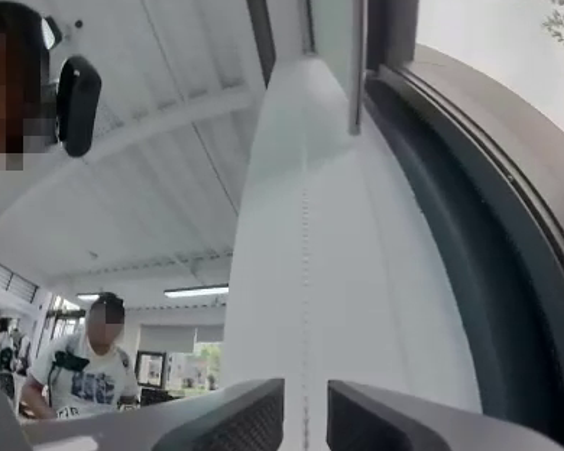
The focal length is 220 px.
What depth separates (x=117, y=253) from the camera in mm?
3022

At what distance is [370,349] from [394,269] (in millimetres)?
84

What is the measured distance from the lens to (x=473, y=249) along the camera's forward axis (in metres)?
0.160

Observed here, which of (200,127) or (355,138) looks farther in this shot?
(200,127)

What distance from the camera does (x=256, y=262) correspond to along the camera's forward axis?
23.4 centimetres

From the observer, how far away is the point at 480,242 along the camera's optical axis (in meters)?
0.160

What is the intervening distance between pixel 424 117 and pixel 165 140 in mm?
1960

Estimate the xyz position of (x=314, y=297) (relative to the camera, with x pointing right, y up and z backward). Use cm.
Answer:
(3.1, -6.7, -19.7)

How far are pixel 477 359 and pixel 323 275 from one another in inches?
6.52

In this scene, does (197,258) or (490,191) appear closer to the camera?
(490,191)

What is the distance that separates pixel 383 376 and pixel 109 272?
15.273ft

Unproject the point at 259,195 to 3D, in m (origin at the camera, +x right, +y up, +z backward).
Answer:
(-0.031, 0.041, -0.304)

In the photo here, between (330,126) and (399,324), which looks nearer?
(399,324)

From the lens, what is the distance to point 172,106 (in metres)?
1.523

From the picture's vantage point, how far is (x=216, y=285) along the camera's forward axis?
10.433ft

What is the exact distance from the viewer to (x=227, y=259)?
3.097m

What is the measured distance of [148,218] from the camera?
246.8 centimetres
